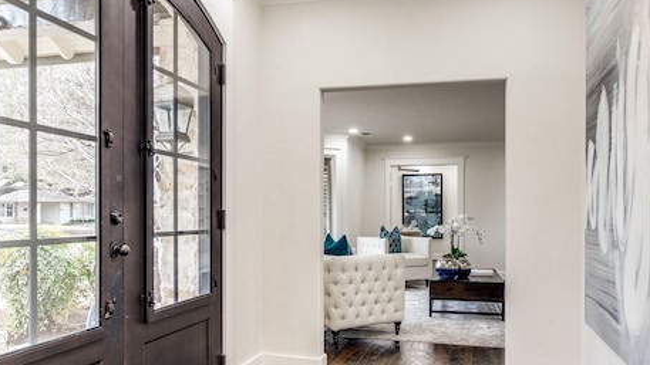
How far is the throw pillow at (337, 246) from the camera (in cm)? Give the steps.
Endpoints: (323, 245), (350, 245)
True size ≈ 25.7 cm
Size in pixels = 350 − 323 = 27 px
Focal length ≈ 500 px
Depth = focal length × true size ÷ size in pixels = 500 × 25.7 ÷ 27 = 475.9 cm
